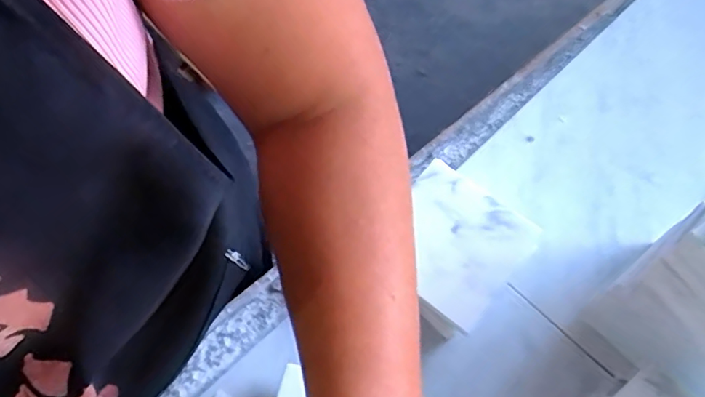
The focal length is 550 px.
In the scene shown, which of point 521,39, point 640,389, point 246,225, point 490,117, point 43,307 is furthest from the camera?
point 521,39

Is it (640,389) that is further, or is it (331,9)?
(640,389)

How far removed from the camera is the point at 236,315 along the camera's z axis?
0.440m

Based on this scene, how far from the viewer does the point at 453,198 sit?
0.425 metres

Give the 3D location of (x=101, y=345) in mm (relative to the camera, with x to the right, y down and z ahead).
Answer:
(-115, 67, 250)

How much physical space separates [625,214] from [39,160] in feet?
1.466

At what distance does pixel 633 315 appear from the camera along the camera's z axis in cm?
38.1

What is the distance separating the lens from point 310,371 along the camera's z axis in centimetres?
25.8

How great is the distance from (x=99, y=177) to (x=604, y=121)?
1.536ft

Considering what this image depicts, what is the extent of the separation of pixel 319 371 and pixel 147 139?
12.9cm

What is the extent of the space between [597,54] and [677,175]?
0.155 m

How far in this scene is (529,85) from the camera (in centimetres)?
55.2

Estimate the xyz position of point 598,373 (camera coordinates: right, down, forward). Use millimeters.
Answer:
(186, 132, 414)

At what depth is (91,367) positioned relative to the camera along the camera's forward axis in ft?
0.823

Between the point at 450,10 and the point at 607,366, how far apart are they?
64.05 inches

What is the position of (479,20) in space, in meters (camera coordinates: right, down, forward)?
(0.421, -0.590, 1.815)

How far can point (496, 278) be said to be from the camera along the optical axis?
0.393 metres

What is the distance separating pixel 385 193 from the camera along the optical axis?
0.887 feet

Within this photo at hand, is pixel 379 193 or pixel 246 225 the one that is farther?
pixel 246 225

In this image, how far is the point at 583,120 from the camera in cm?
52.2

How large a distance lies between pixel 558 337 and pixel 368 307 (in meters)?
0.239

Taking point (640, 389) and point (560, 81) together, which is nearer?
point (640, 389)

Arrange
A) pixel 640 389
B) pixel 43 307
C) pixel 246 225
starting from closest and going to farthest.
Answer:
pixel 43 307 < pixel 640 389 < pixel 246 225
